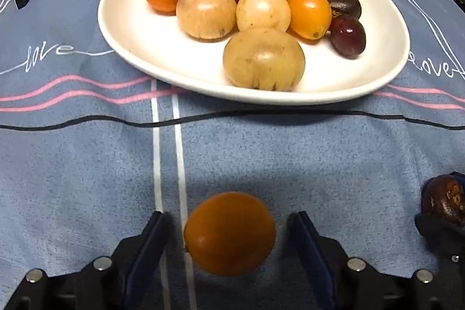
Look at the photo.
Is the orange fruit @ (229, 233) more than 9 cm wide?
no

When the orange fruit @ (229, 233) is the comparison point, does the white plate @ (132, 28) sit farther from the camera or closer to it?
farther

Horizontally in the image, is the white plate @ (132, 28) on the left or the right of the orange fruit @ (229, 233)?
left

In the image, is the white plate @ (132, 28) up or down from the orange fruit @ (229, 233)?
up

